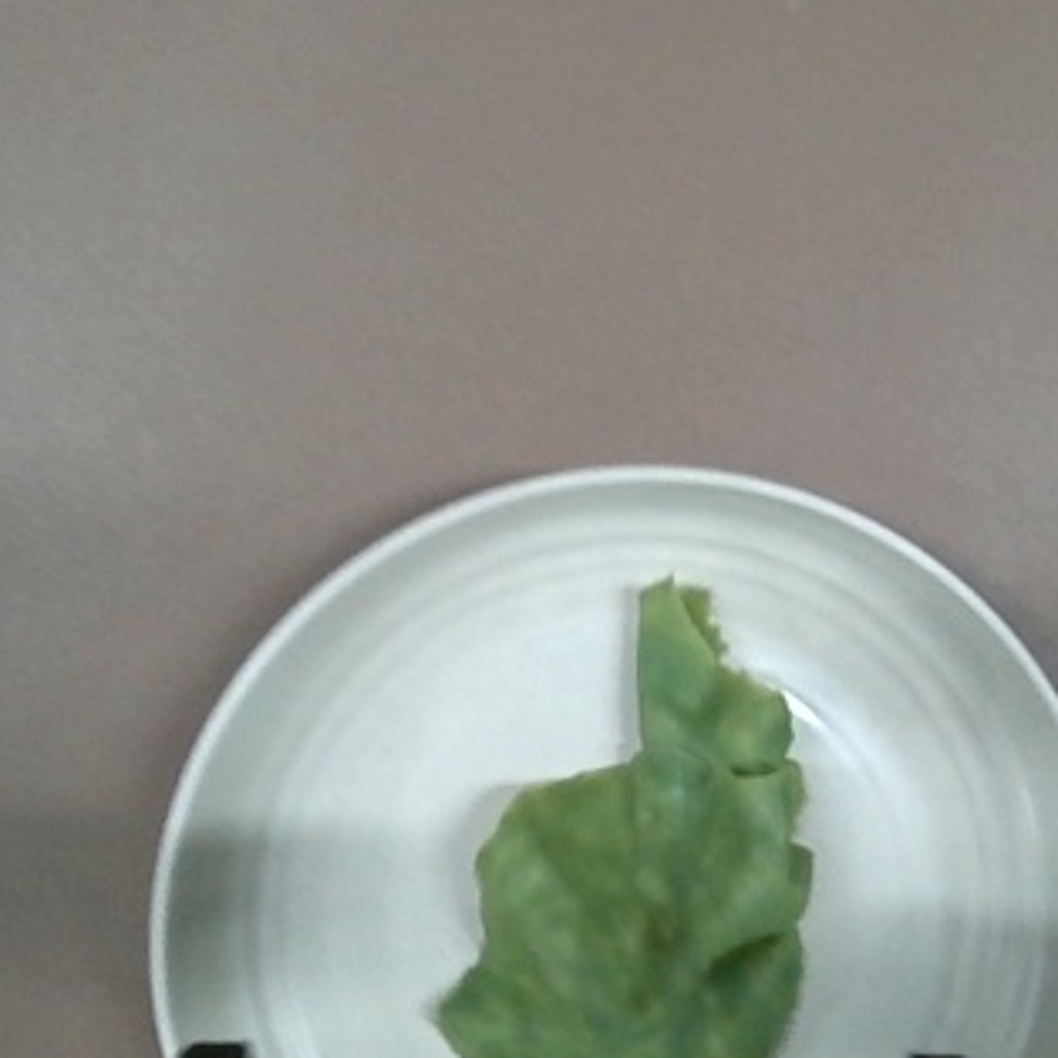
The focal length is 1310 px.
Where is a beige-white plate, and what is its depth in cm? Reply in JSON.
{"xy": [331, 793], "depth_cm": 27.1}
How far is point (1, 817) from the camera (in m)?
0.279
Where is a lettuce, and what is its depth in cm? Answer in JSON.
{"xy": [635, 978], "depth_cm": 27.6}
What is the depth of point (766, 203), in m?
0.280
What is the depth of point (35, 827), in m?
0.280
